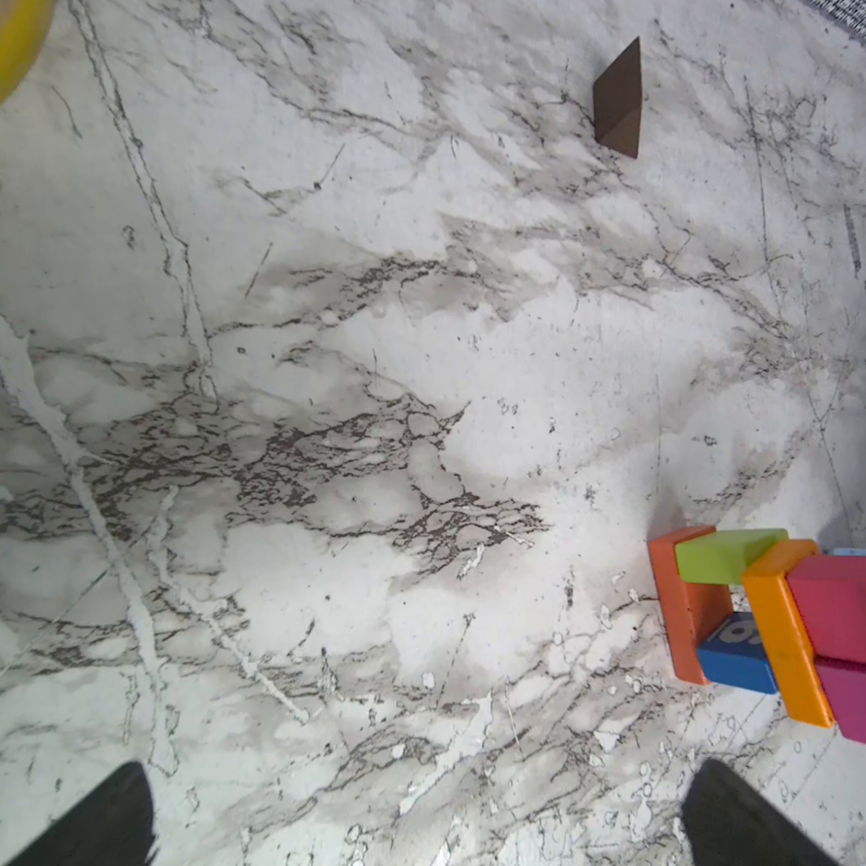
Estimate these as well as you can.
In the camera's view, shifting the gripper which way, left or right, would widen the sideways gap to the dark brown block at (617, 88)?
Left

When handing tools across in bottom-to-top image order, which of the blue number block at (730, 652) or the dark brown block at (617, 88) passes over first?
The blue number block

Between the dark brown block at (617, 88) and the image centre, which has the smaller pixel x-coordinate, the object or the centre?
The centre

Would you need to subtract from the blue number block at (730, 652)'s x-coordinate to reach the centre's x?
Yes

